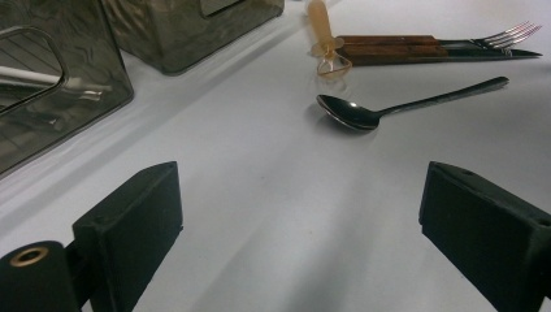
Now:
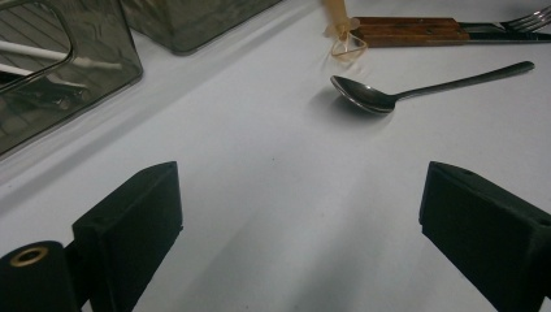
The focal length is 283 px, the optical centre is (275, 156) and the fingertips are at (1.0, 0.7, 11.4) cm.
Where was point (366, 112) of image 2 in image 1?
[350, 129]
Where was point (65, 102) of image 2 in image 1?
[59, 122]
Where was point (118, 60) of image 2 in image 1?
[109, 82]
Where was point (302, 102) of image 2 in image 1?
[289, 119]
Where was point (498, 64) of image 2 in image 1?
[475, 80]
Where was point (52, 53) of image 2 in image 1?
[45, 77]
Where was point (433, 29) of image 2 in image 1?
[413, 46]
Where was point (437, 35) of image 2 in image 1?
[417, 52]
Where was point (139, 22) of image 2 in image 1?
[129, 44]
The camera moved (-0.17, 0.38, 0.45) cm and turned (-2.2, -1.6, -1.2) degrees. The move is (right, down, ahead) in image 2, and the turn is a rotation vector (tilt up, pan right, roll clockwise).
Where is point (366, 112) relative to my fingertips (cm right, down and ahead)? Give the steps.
Match in image 1: (350, 129)
Lens distortion: small
Corrected for the turn = (350, 129) rotated by (2.2, 1.6, 1.2) degrees = (360, 119)
Shift in y = 119 - 112 = 7 px, too small to triangulate
Depth ≈ 18.1 cm
Right of the camera = (x - centre x) · depth / focal length = (366 - 275) · 18.1 / 283 = 5.8 cm
Down from the camera = (y - centre y) · depth / focal length = (112 - 156) · 18.1 / 283 = -2.8 cm
Offset = (right, down, depth) - fingertips = (5.8, -2.8, 18.1) - (1.0, 0.7, 11.4) = (4.8, -3.5, 6.7) cm
Between the fingers? no
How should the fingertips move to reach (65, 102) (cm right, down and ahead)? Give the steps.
Match in image 1: (59, 122)
Lens distortion: small
Corrected for the turn = (59, 122) rotated by (2.2, 1.6, 1.2) degrees = (71, 107)
Shift in x = 71 - 65 = 6 px, too small to triangulate
Depth ≈ 15.2 cm
Right of the camera ≈ -11.4 cm
Down from the camera ≈ -3.0 cm
Offset = (right, down, depth) - fingertips = (-11.4, -3.0, 15.2) - (1.0, 0.7, 11.4) = (-12.4, -3.7, 3.8) cm
Between the fingers? no
